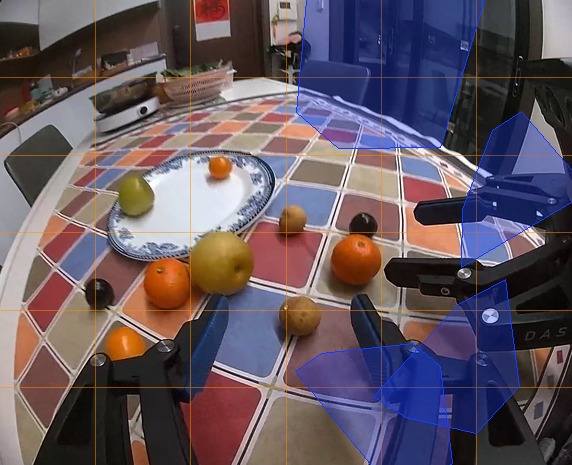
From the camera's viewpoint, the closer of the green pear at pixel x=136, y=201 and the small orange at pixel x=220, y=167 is the green pear.
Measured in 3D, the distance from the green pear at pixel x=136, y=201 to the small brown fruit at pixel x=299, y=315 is 22.3 centimetres.
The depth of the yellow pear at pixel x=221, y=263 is 16.5 centimetres.
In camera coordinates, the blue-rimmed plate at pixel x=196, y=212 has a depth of 26.6 centimetres.
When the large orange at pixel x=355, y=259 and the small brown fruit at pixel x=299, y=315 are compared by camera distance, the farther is the large orange.
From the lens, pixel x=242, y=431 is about 11.3 centimetres away.
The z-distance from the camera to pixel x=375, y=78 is 183.4 centimetres.
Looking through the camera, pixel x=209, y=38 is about 168.2 centimetres away.
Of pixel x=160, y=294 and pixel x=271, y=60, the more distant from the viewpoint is pixel x=271, y=60.
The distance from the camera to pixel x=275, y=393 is 13.3 centimetres.
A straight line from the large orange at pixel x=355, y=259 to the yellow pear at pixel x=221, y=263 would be 9.6 centimetres long.
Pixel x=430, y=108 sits 114.6 centimetres from the camera.
